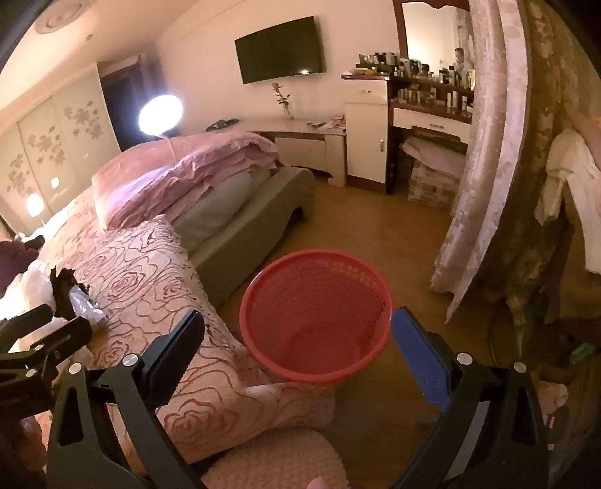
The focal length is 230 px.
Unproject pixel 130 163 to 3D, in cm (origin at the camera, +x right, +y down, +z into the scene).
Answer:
(-101.8, -51.4, 106.5)

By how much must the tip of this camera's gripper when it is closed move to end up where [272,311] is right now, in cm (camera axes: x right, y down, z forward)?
(-4.3, 6.6, 23.2)

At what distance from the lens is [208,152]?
852 mm

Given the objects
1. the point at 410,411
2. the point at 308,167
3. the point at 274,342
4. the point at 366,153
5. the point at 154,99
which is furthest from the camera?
the point at 308,167

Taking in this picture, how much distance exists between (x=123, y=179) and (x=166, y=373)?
1110mm

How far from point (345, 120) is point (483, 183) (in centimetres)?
110.1

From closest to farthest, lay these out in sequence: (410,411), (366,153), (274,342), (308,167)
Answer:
1. (274,342)
2. (410,411)
3. (366,153)
4. (308,167)

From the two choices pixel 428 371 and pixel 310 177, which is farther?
pixel 310 177

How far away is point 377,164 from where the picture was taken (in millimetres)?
1351

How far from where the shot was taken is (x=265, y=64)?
158.9 cm

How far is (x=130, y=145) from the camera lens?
2.664 metres

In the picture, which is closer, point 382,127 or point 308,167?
point 382,127

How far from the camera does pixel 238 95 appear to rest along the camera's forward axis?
207.2 centimetres

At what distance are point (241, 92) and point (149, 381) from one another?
267.2 centimetres

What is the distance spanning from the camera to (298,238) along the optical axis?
123.0 centimetres

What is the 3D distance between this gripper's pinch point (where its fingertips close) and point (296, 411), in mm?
157

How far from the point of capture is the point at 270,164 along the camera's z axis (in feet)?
3.739

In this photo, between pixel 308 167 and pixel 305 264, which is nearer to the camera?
pixel 305 264

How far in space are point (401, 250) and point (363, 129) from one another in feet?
2.488

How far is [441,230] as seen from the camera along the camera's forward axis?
3.698ft

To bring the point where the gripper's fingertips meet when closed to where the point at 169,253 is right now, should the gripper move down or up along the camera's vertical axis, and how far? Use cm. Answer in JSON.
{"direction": "up", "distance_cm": 2.7}

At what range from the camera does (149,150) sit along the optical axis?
1.226m

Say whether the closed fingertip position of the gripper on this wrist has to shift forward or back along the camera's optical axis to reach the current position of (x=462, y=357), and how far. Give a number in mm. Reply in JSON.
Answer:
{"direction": "back", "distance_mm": 69}

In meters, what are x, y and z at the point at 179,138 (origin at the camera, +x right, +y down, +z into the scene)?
(-0.812, -0.744, 1.301)

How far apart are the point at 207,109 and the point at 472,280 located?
10.526ft

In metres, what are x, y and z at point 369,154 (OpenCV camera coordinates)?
(0.453, -0.591, 1.335)

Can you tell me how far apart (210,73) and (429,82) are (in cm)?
238.0
